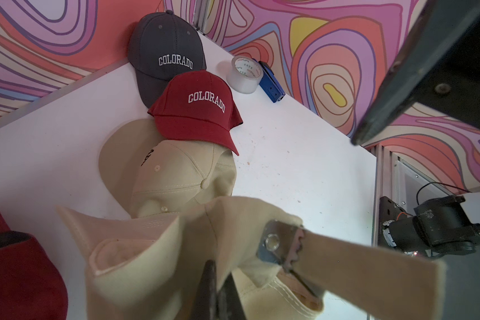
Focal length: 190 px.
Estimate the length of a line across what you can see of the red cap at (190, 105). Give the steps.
Actual span ≈ 19.3 cm
Edges: (159, 98), (240, 117)
Apparent span = √((240 - 159)² + (117 - 98)²) = 83 px
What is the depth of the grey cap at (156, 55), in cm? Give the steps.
Actual span ≈ 16.5 cm
Edges: (135, 70), (194, 29)
Apparent span = √((194 - 135)² + (70 - 29)²) = 72 px
Distance from the camera = focal length · actual span / apparent span = 190 · 16.5 / 72 = 43.5 cm
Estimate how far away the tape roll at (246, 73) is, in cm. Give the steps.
Actual span ≈ 10.6 cm
Edges: (239, 92), (250, 58)
Apparent span = √((250 - 239)² + (92 - 58)²) = 36 px
Distance from the camera = focal length · actual span / apparent span = 190 · 10.6 / 36 = 55.9 cm
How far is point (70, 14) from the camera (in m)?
0.353
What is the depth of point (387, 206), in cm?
47.4
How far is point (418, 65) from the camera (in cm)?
7.9
